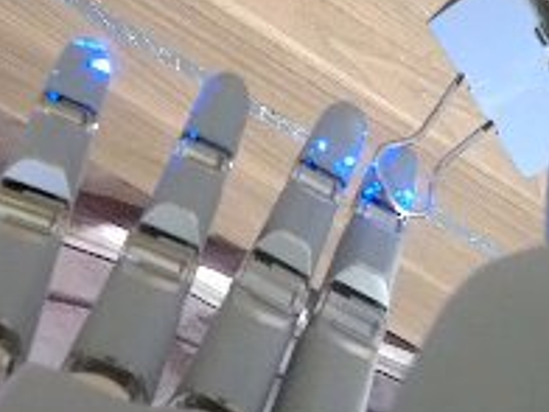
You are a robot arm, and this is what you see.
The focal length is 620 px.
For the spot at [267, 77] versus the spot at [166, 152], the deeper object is the spot at [166, 152].
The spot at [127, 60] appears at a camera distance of 0.451 metres.
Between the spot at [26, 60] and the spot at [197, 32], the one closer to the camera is the spot at [197, 32].
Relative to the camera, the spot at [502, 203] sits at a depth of 0.413 metres.
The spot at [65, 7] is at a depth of 0.426 metres.
